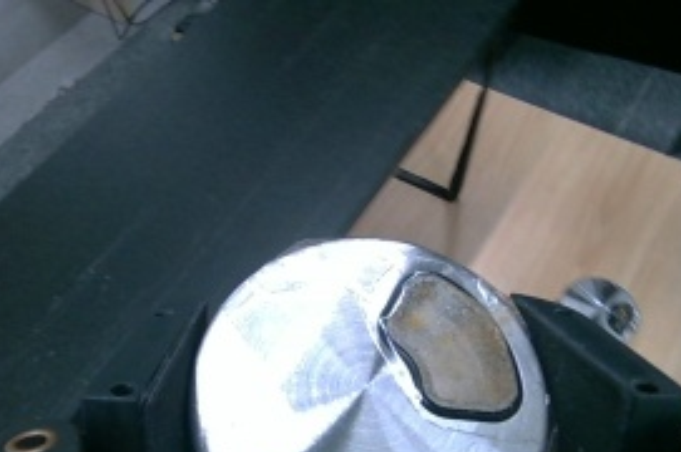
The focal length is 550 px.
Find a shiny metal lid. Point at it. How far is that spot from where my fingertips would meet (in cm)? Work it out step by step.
Where the fingertips would meet: at (347, 337), depth ≈ 11.4 cm
Shiny metal lid: at (373, 410), depth ≈ 8.4 cm
Ahead = object depth - fingertip depth = 8.4 - 11.4 = -3.0 cm
Right of the fingertips ≈ 0.1 cm
Down from the fingertips ≈ 0.9 cm
Distance = √(ahead² + right² + down²) = √((-3.0)² + 0.1² + 0.9²) = 3.1 cm
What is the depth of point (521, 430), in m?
0.084
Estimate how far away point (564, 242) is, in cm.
68.3
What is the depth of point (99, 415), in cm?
7.4
